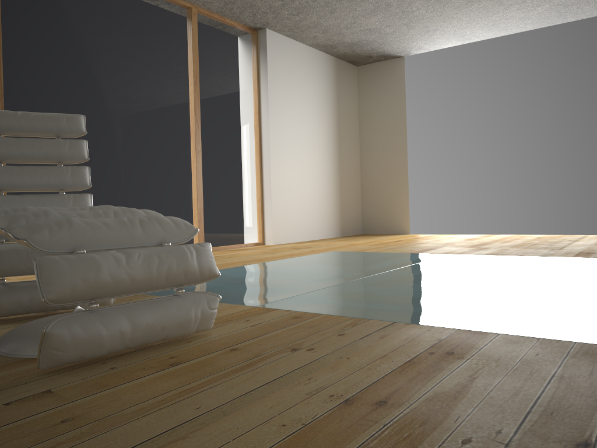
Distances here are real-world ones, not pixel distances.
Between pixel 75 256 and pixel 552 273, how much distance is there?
249 cm

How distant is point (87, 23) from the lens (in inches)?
165

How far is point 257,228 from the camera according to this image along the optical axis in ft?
19.2

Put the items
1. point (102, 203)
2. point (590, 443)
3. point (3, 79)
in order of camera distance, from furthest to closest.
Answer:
1. point (102, 203)
2. point (3, 79)
3. point (590, 443)

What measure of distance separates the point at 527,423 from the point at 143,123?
13.9 feet

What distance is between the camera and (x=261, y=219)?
5.88 metres

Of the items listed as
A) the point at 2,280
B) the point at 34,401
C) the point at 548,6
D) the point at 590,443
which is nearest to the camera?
the point at 590,443

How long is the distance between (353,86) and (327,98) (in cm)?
74

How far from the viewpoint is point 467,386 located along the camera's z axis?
3.74 feet

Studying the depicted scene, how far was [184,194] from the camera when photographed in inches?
196

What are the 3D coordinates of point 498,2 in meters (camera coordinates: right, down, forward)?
(2.05, -2.11, 5.30)

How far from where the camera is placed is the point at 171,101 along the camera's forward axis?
16.0 feet

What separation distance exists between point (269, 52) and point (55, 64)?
8.34 ft

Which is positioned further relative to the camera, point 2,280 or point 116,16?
point 116,16

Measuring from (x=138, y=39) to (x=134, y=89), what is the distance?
17.8 inches

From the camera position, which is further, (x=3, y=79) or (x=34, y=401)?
(x=3, y=79)

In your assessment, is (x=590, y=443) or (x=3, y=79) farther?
(x=3, y=79)

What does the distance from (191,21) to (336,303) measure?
387 centimetres

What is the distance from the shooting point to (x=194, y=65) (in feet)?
16.7

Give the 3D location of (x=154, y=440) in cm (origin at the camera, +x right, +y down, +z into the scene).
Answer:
(-26, 41, 92)

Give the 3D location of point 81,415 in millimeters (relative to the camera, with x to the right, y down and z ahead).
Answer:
(-439, 417, 1045)

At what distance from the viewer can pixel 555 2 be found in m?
5.33

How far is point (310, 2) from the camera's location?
5132 millimetres
